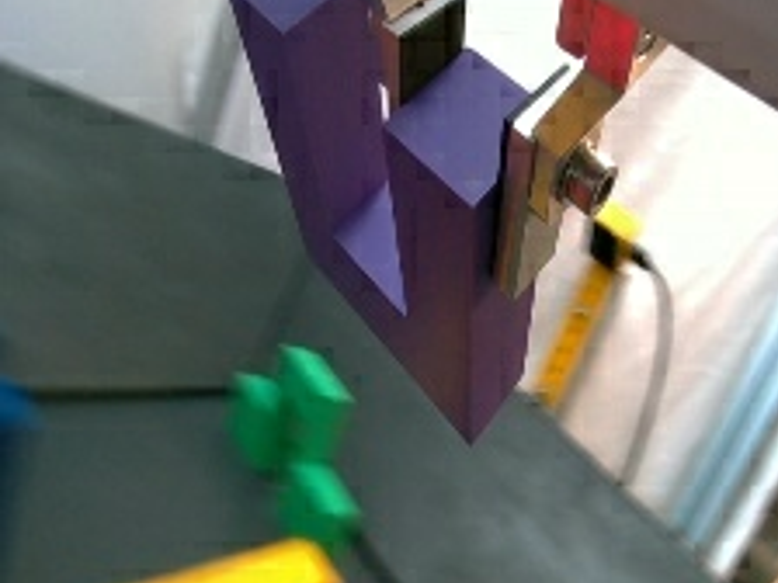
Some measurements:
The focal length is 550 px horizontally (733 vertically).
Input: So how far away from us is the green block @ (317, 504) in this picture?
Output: 453mm, roughly.
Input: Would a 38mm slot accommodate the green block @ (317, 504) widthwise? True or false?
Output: false
